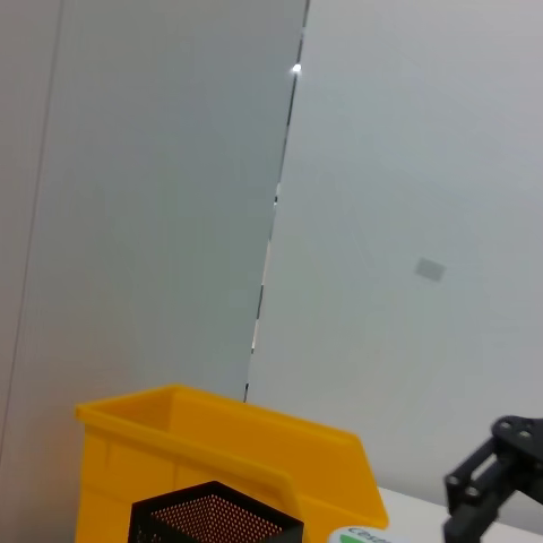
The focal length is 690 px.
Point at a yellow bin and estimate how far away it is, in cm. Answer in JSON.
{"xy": [157, 441], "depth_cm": 48.9}
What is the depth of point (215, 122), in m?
0.720
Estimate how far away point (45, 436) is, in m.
0.566
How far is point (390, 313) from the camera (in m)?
0.820
